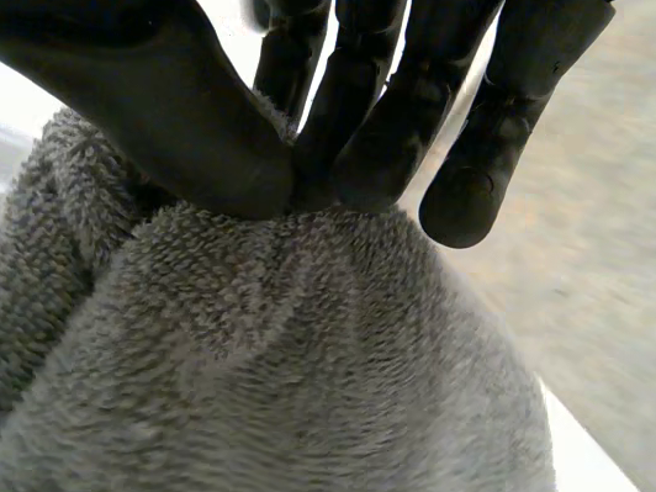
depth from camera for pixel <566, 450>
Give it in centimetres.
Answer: 51.4 cm
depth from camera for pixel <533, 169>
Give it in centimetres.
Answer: 73.5 cm
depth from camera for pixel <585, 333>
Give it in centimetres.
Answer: 62.3 cm
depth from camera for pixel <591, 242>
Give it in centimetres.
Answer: 64.8 cm
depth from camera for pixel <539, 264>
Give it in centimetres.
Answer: 69.0 cm
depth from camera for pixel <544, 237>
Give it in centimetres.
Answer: 69.5 cm
